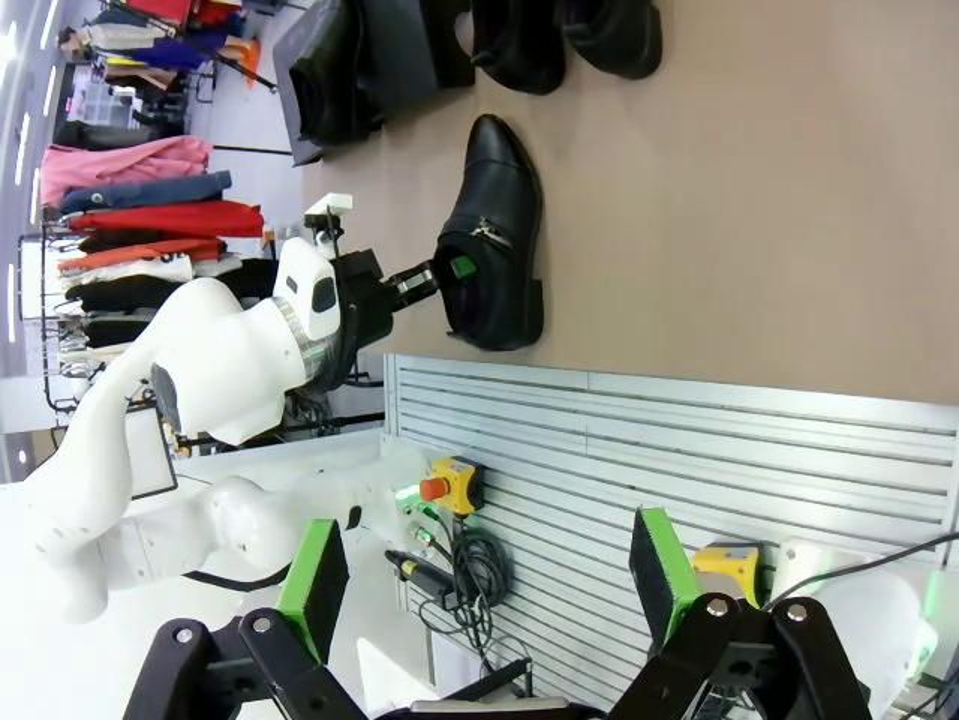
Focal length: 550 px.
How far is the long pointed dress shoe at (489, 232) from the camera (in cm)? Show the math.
Real span ≈ 9.9 cm
Edges: (442, 233), (536, 232)
Apparent span = √((536 − 442)² + (233 − 232)²) = 94 px
Distance = focal length × real span / apparent span = 550 × 9.9 / 94 = 57.9 cm
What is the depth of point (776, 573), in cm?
52.3
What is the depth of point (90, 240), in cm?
160.1
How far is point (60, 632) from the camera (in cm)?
79.5
